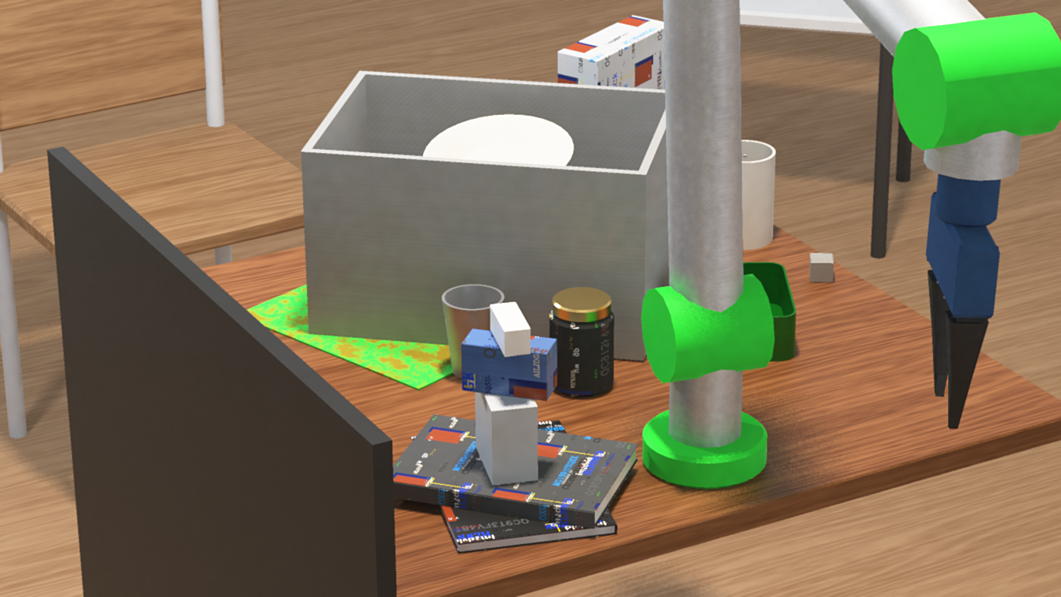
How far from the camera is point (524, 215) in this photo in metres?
3.100

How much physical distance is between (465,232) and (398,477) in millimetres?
379

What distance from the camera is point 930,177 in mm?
5622

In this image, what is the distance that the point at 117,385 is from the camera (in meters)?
3.194

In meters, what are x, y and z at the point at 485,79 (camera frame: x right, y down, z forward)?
(-0.052, -0.253, 3.321)

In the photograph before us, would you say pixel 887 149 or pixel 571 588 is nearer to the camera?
pixel 571 588

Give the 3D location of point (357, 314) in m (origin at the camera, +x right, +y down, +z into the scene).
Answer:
(-0.193, 0.017, 3.189)

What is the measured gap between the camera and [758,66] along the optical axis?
6210 millimetres

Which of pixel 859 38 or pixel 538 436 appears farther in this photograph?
pixel 859 38

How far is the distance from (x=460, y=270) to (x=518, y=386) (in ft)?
1.170

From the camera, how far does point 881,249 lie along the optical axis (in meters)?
5.258

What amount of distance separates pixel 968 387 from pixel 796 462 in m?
0.637

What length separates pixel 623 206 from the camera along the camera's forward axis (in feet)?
10.081

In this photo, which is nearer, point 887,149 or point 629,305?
point 629,305

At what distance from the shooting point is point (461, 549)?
276.4 cm

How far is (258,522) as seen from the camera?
113.52 inches

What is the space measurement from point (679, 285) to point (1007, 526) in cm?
165.8
